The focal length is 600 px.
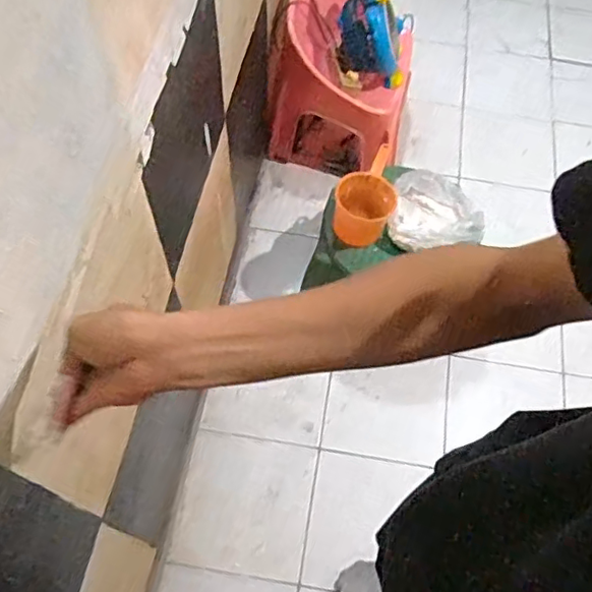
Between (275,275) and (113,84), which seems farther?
(275,275)

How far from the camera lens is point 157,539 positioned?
4.080ft

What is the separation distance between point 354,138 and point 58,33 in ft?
3.904

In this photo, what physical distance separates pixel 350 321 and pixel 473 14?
2070 mm

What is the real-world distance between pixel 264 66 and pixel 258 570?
1.149 m

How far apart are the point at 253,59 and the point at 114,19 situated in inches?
34.29

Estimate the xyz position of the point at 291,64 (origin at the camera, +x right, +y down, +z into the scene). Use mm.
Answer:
(-8, -557, 1452)

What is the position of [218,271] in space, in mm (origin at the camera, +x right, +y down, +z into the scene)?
(-193, -63, 1523)

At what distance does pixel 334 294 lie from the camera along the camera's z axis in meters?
0.443

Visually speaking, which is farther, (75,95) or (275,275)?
(275,275)

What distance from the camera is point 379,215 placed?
1.300 metres

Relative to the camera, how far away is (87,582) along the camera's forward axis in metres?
1.179

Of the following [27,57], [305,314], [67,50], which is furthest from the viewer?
[67,50]

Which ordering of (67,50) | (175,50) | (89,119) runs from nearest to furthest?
1. (67,50)
2. (89,119)
3. (175,50)

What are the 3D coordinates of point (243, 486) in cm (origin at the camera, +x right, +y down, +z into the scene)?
(-11.3, 41.9, 133.4)

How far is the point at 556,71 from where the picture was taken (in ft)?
6.673

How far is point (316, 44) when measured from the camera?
1.511 m

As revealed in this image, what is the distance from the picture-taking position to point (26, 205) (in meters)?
0.527

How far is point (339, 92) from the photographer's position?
151.3cm

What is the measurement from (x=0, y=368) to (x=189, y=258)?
3.180 feet

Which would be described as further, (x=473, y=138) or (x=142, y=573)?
(x=473, y=138)

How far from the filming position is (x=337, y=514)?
4.424ft

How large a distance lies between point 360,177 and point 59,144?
2.660 ft
